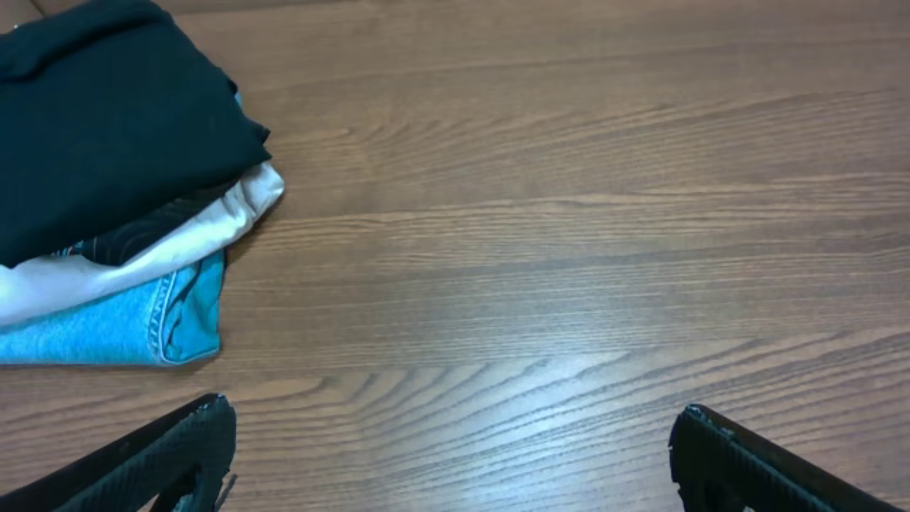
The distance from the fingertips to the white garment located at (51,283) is 40 cm.
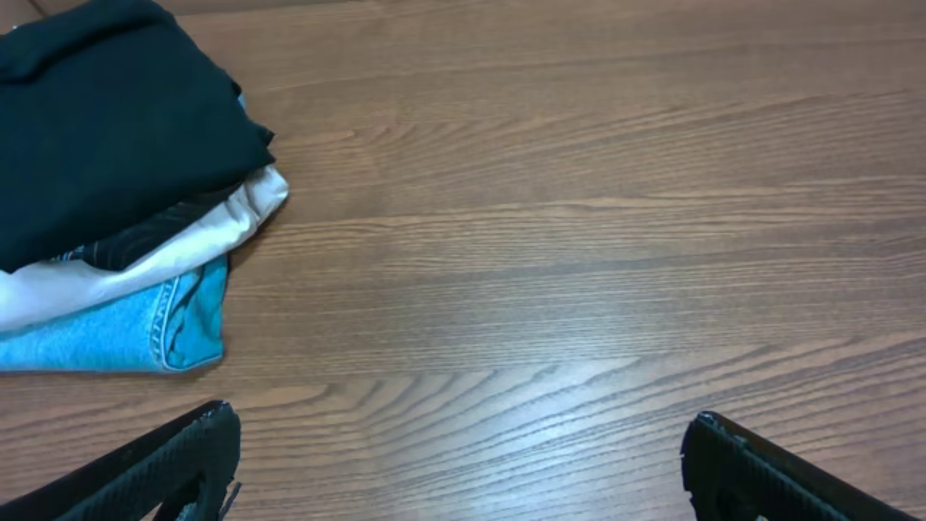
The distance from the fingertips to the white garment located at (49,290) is 40 cm.
